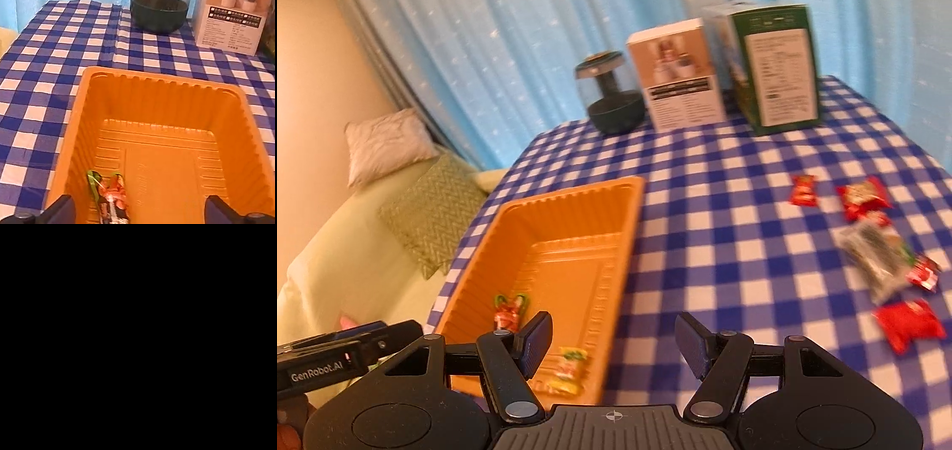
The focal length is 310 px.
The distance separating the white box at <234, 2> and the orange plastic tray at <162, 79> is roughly 29.2 cm.
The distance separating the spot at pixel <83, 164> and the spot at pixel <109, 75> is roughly 13.0 cm.
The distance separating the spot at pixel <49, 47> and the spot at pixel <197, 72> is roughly 27.0 cm.
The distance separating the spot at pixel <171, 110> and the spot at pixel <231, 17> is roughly 29.4 cm.
